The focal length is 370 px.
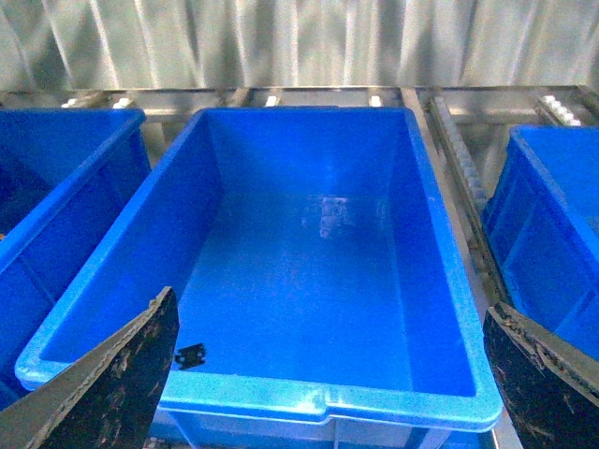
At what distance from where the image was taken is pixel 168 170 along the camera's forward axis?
0.510m

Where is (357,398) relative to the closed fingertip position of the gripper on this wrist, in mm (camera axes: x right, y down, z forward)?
(30, 87, 138)

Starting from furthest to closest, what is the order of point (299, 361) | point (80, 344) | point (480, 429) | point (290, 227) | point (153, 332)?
point (290, 227), point (299, 361), point (80, 344), point (480, 429), point (153, 332)

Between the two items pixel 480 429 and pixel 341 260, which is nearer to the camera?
pixel 480 429

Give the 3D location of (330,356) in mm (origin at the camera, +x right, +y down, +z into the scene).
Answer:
(38, 157, 456)

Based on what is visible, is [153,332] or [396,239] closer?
[153,332]

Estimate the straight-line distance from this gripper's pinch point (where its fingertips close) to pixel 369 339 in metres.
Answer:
0.399

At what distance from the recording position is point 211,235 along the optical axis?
25.44 inches

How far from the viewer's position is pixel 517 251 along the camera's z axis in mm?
513

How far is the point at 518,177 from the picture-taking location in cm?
52.4

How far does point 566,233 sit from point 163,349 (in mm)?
443

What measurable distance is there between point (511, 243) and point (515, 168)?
0.109 m

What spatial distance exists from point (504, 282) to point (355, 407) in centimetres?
36.9

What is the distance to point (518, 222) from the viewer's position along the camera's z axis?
0.517m

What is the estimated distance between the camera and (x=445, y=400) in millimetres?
236

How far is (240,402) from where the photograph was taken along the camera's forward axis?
0.238m

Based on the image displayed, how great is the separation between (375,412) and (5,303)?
35.6cm

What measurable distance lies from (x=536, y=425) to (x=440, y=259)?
29.7 cm

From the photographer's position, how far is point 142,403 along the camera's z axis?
0.271 ft

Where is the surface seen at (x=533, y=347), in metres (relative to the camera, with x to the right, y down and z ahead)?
(0.050, 0.025, 0.079)

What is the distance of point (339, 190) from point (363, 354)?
347 millimetres

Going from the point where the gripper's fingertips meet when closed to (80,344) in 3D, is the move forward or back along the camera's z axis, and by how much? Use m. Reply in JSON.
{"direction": "forward", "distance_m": 0.215}

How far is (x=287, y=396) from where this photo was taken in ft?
0.792

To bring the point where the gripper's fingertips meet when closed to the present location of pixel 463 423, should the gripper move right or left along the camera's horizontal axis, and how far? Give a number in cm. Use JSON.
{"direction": "right", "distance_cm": 9.3}

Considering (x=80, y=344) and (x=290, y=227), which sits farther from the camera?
(x=290, y=227)

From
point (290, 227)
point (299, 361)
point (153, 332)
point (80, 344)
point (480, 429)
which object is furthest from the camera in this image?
point (290, 227)

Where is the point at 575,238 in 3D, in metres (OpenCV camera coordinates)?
(0.283, 0.010, 0.380)
